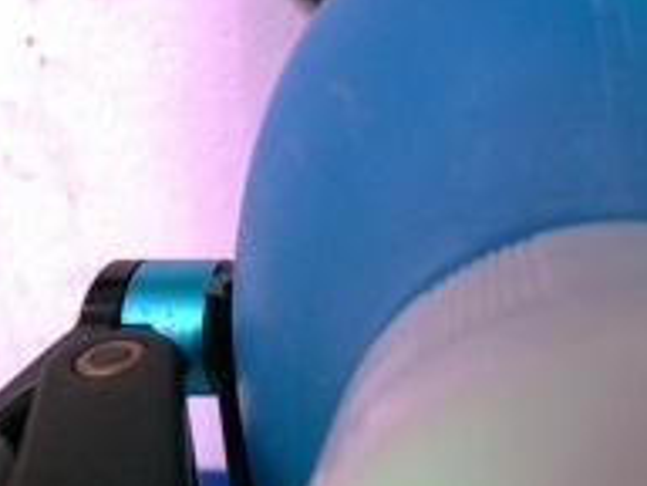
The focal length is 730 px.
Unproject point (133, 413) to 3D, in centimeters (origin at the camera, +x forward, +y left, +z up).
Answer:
(8.4, 2.0, -1.8)

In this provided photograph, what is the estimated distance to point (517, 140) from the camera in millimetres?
81

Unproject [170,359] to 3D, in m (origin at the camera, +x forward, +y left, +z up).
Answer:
(0.095, 0.018, -0.014)

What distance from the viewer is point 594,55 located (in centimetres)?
8.1

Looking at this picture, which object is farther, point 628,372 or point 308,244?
point 308,244

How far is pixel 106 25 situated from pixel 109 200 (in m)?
0.065

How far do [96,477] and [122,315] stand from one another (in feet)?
0.125

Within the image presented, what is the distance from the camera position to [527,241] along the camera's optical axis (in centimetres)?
7.7

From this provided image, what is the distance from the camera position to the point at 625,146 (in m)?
0.078

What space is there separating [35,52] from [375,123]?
227mm

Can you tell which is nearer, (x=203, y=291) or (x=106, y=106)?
(x=203, y=291)

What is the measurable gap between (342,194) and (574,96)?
30mm

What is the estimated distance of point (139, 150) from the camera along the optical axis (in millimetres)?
284

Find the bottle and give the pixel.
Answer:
(571,123)

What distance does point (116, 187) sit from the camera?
0.957ft

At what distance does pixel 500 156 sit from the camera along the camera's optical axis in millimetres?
81

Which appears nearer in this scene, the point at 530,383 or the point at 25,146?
the point at 530,383

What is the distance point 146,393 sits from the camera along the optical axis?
88mm
